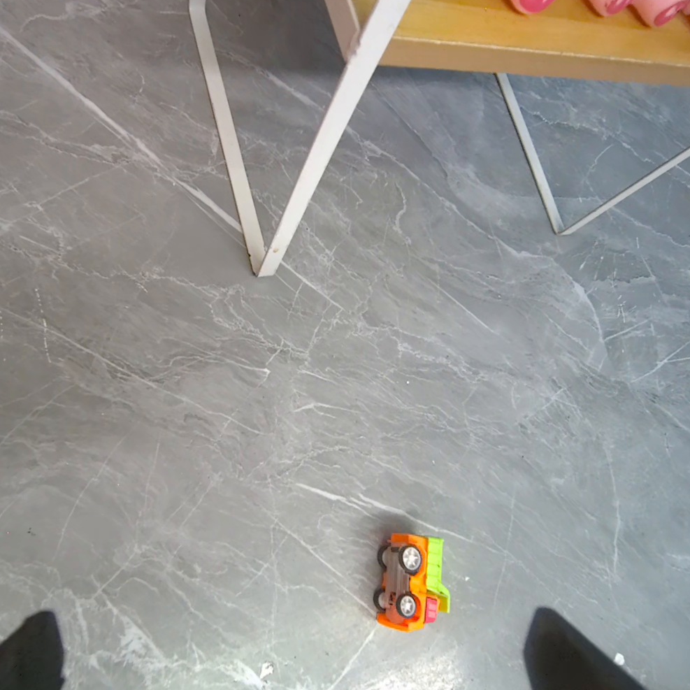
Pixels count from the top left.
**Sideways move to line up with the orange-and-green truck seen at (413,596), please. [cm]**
right by 6.2

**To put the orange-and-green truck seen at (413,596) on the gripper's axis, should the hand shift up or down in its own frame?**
down

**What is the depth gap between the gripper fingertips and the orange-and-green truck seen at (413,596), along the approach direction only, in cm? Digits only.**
11.3

